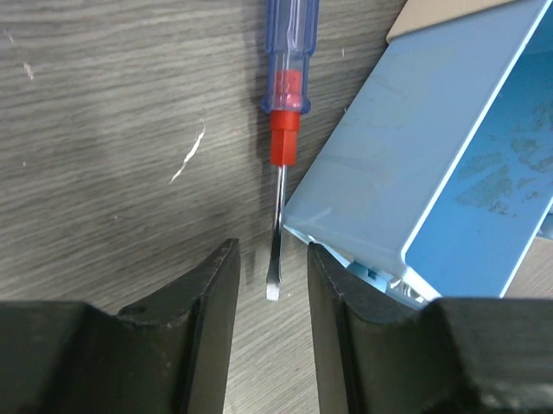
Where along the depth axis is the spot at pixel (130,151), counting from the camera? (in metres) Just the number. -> 0.122
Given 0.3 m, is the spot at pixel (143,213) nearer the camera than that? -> yes
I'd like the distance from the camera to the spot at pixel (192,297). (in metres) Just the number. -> 0.083
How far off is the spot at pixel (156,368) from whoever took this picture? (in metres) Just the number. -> 0.056
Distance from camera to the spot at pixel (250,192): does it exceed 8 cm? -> yes
